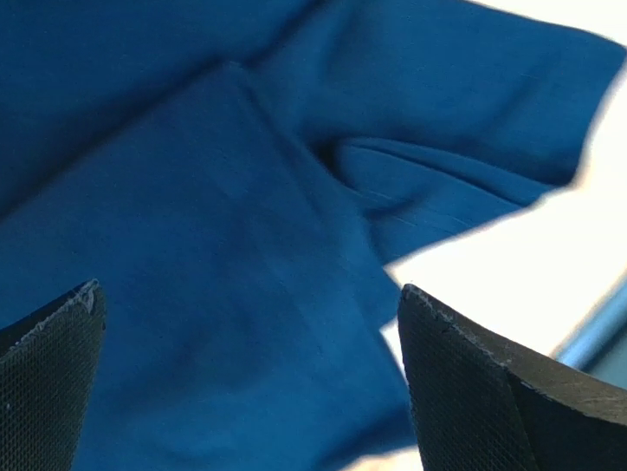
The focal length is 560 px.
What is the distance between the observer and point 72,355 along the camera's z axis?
0.116 meters

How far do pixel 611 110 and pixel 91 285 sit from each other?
18.5 cm

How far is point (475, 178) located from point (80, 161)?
0.424 ft

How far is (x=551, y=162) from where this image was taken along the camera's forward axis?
0.210 m

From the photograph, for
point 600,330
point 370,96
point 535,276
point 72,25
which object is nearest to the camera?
point 72,25

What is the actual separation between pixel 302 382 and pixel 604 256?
0.436ft

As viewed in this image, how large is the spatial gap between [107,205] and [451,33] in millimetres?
118

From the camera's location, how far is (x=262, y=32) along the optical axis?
0.160m

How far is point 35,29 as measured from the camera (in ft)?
0.466

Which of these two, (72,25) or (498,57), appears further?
(498,57)

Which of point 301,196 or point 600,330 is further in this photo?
point 600,330

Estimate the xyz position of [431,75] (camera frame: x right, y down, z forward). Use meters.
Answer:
(0.037, -0.051, 0.182)

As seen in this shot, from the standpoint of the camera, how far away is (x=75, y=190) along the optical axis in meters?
0.160

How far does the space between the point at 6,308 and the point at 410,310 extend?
0.121m

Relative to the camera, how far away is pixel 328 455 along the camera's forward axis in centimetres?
25.1

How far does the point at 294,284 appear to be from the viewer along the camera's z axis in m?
0.190

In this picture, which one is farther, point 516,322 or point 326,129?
point 516,322

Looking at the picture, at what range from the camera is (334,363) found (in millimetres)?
219

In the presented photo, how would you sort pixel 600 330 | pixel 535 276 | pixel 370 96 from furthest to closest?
pixel 600 330 → pixel 535 276 → pixel 370 96

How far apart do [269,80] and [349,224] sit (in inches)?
2.13

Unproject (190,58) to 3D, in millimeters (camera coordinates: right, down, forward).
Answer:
(-35, -51, 157)

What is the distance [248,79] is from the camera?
161 millimetres

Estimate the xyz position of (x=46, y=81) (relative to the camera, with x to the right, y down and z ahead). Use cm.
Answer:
(-7.5, -4.3, 14.9)
